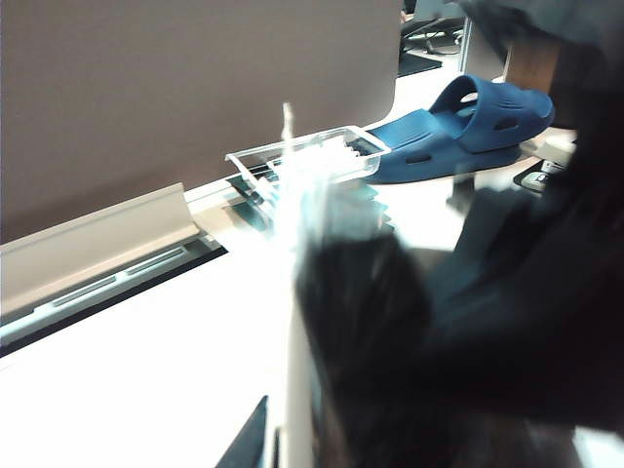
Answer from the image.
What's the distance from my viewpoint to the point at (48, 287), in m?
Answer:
approx. 0.48 meters
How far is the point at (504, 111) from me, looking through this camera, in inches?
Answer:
approx. 24 inches
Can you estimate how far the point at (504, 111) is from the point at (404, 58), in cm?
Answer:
approx. 67 centimeters
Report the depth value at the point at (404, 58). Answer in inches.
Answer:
approx. 47 inches
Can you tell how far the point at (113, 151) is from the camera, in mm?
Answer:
approx. 508 millimeters
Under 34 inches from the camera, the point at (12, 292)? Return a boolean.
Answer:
true
